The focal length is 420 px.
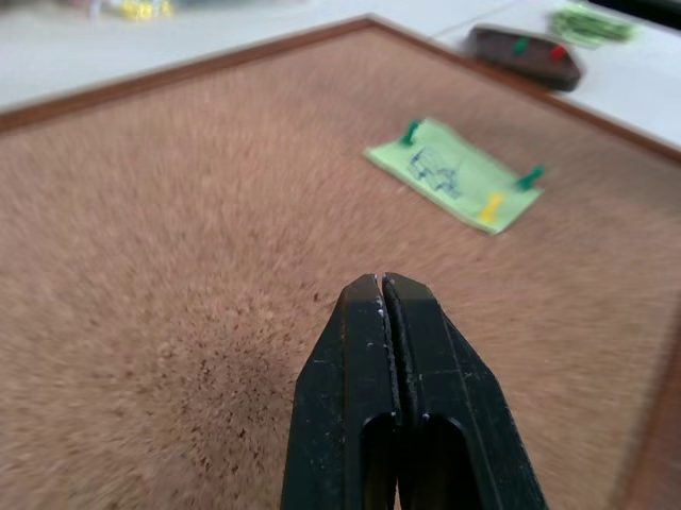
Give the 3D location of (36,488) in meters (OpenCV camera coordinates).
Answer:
(-0.074, 0.057, 0.102)

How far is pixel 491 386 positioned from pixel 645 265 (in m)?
0.162

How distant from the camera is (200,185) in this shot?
17.9 cm

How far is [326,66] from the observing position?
280 millimetres

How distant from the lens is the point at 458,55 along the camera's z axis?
307 millimetres

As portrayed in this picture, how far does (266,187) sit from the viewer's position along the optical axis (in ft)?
0.603

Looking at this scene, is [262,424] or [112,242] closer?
[262,424]

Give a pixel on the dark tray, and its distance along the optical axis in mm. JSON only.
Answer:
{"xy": [522, 55], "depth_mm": 337}

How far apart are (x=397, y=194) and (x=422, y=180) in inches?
0.73

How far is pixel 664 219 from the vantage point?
20.7cm

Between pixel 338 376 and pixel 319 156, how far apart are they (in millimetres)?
154

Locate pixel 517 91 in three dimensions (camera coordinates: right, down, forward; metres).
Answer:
(0.124, -0.114, 0.290)

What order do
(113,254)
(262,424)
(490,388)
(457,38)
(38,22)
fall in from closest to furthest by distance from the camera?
(490,388) → (262,424) → (113,254) → (38,22) → (457,38)

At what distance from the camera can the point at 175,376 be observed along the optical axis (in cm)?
12.2

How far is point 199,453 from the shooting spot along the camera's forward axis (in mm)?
110

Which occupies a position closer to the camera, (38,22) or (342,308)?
(342,308)

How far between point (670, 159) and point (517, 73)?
0.411ft

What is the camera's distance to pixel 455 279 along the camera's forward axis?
6.35 inches
